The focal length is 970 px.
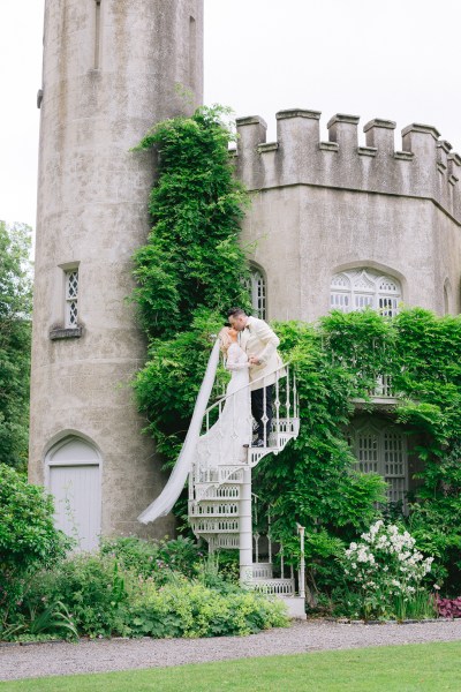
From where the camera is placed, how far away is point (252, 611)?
13156 mm

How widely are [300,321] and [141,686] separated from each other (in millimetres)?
10020

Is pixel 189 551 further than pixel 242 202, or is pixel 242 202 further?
pixel 242 202

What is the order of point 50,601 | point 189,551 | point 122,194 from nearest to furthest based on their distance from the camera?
point 50,601
point 189,551
point 122,194

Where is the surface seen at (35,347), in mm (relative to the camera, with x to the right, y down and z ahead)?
(-3860, 34, 19094)

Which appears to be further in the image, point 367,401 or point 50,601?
point 367,401

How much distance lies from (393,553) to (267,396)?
3.12 meters

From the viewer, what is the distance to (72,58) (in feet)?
64.0

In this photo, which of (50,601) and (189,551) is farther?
(189,551)

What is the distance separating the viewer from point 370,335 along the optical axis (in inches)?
659

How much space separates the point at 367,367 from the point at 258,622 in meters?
5.47

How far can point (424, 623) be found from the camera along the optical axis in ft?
46.4

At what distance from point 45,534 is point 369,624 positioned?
4.99m

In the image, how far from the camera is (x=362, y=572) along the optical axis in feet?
49.3

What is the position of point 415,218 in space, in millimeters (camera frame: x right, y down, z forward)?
(3703, -2549, 19344)

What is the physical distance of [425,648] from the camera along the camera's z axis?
10812 mm

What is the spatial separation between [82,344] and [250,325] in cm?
429

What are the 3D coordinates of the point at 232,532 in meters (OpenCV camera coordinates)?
(0.03, 2.90, 15.08)

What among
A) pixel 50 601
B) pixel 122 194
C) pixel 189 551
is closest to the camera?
pixel 50 601

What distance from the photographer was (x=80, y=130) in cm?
1908

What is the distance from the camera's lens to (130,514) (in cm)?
1742

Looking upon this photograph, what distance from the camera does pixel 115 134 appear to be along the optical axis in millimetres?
18859

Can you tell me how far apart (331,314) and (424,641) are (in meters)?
6.69
